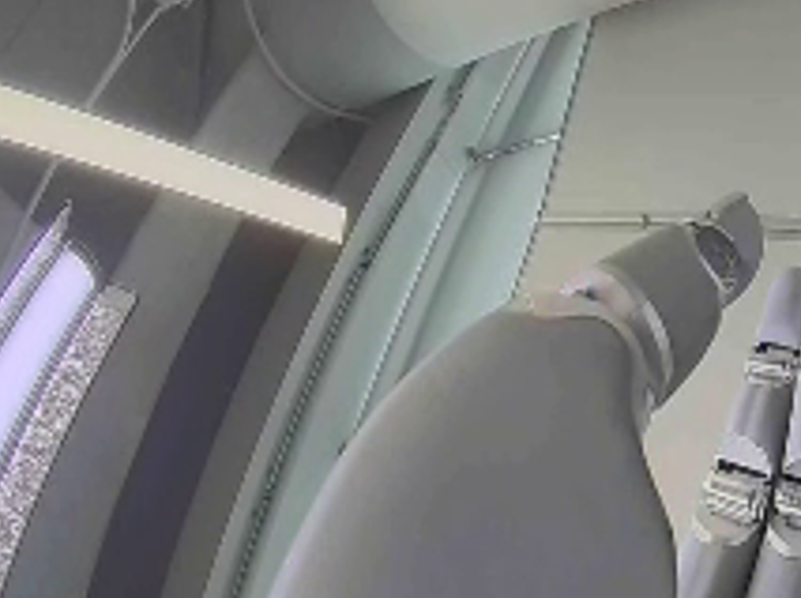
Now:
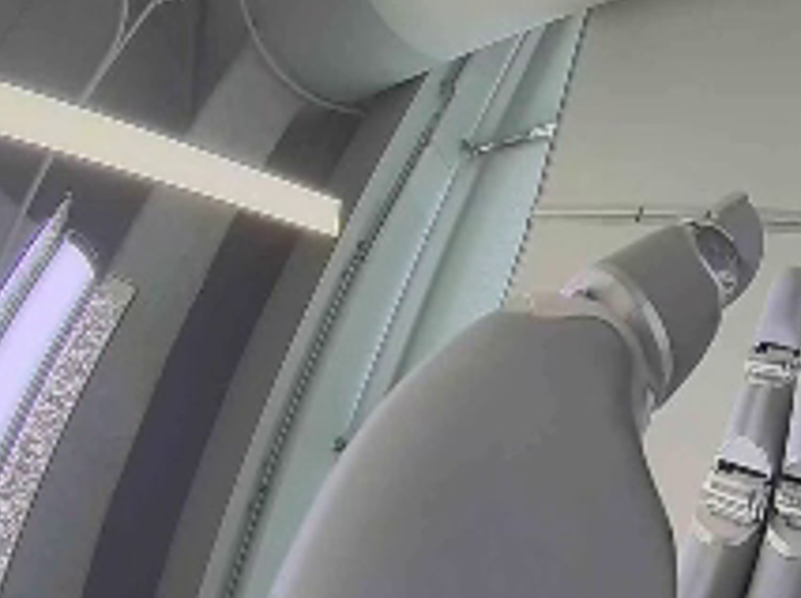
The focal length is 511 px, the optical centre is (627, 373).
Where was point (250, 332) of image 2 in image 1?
[255, 339]
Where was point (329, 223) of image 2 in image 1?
[335, 231]
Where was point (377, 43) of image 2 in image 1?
[383, 50]
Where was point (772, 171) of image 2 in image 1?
[780, 178]
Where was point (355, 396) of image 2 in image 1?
[360, 404]
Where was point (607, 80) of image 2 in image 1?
[613, 87]
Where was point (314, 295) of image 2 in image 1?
[318, 302]
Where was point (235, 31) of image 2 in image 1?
[241, 38]
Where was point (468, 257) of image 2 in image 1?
[474, 264]
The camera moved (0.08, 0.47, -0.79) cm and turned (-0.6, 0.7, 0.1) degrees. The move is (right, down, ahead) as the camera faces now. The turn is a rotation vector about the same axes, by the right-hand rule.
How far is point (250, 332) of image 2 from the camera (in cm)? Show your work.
Match in image 1: (255, 339)
Lens distortion: too large to triangulate
Depth: about 144.2 cm
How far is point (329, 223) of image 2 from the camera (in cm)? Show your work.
Match in image 1: (335, 231)
Lens distortion: too large to triangulate
Depth: about 129.1 cm
